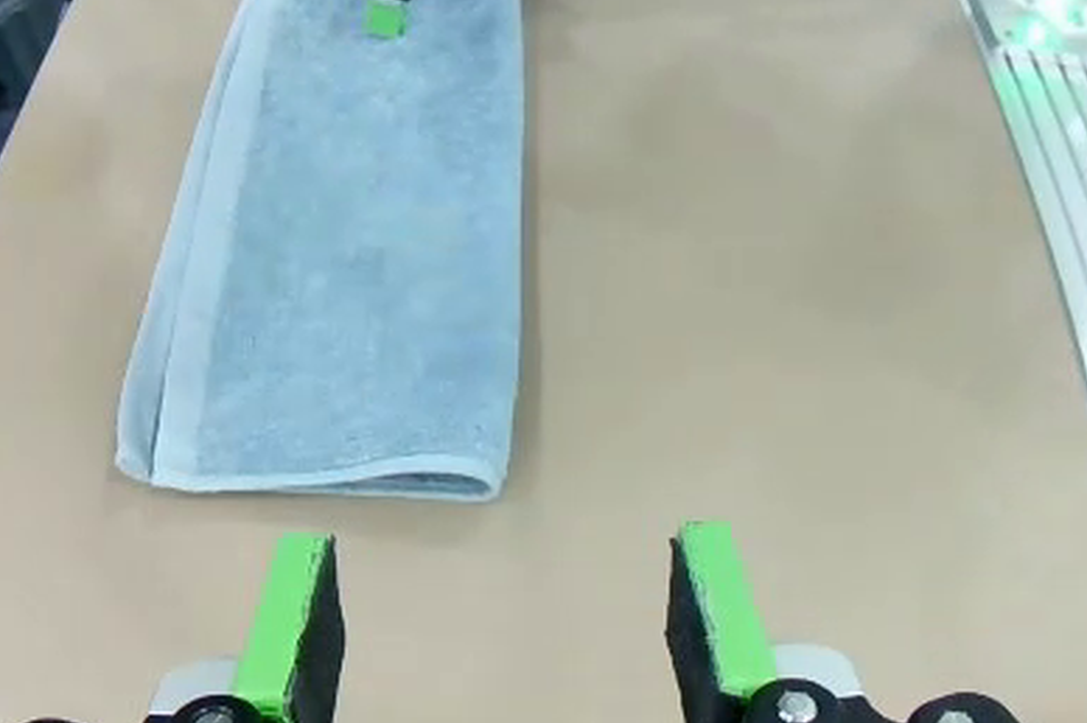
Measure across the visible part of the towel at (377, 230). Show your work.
Actual size: about 18.1 cm
Endpoints: (170, 224), (520, 235)
Size in the image = sqrt((520 - 170)^2 + (235 - 224)^2) = 350 px
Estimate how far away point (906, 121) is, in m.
0.567
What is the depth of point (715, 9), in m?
0.613
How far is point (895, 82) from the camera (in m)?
0.586
